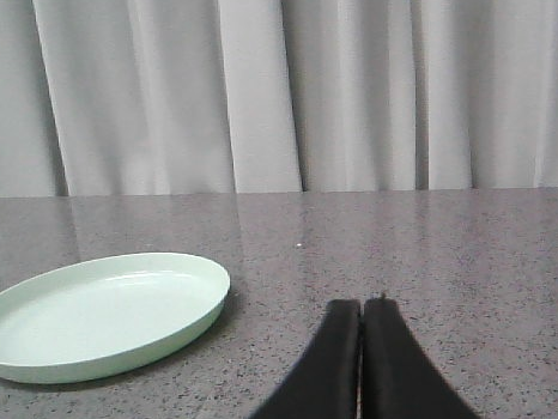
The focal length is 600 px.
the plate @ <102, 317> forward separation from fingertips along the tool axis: 28.8 centimetres
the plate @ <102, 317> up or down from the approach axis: down
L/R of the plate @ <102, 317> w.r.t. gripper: left
